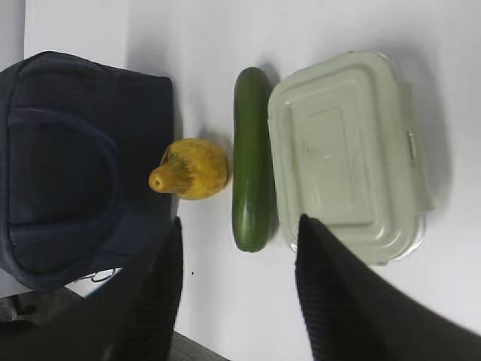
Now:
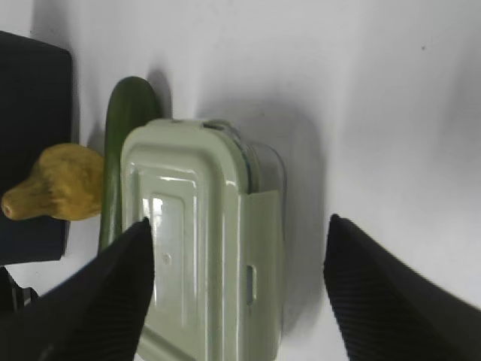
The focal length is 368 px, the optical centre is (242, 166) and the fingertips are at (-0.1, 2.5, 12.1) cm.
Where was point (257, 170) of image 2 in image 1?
[396, 71]
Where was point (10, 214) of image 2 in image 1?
[159, 186]
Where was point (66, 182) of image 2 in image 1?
[198, 160]
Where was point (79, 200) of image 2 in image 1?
[207, 175]
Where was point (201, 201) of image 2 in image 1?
[360, 98]
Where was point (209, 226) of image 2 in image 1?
[371, 112]
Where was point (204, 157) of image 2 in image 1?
[360, 67]
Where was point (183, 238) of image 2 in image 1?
[344, 135]
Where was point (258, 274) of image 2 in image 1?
[414, 138]
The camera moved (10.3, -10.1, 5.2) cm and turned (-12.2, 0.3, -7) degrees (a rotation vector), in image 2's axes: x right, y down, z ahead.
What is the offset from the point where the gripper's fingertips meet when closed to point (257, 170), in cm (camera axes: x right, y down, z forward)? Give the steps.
Same point in image 1: (396, 71)
Lens distortion: small
Corrected for the turn = (396, 71) rotated by (12.2, -0.3, 7) degrees = (422, 3)
Disparity in y = 3 − 170 = -167 px
Pixels from centre = 3 − 166 = -163 px
Depth = (focal length × move down − pixels from centre × move ahead) ÷ disparity = (368 × (-10.1) − (-163) × 5.2) ÷ (-167) = (-3716.8 − (-847.6)) ÷ (-167) = -2869.2 ÷ (-167) = 17.2 cm
Right of the camera = (x − centre x) × depth ÷ focal length = (257 − 242) × 17.2 ÷ 368 = 0.7 cm
Down from the camera = (y − centre y) × depth ÷ focal length = (170 − 166) × 17.2 ÷ 368 = 0.2 cm
Offset = (right, down, depth) − fingertips = (0.7, 0.2, 17.2) − (-0.1, 2.5, 12.1) = (0.8, -2.3, 5.1) cm
If I closed now, would that point be between the fingertips? no
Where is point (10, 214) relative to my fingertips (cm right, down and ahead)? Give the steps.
Same point in image 1: (159, 186)
Lens distortion: small
Corrected for the turn = (159, 186) rotated by (12.2, -0.3, 7) degrees = (159, 97)
Disparity in x = 159 − 10 = 149 px
Pixels from centre = 159 − 242 = -83 px
Depth = (focal length × move right − pixels from centre × move ahead) ÷ disparity = (368 × 10.3 − (-83) × 5.2) ÷ 149 = (3790.4 − (-431.6)) ÷ 149 = 4222 ÷ 149 = 28.3 cm
Right of the camera = (x − centre x) × depth ÷ focal length = (10 − 242) × 28.3 ÷ 368 = -17.8 cm
Down from the camera = (y − centre y) × depth ÷ focal length = (214 − 166) × 28.3 ÷ 368 = 3.7 cm
Offset = (right, down, depth) − fingertips = (-17.8, 3.7, 28.3) − (-0.1, 2.5, 12.1) = (-17.7, 1.2, 16.2) cm
If I closed now, would that point be between the fingertips? no
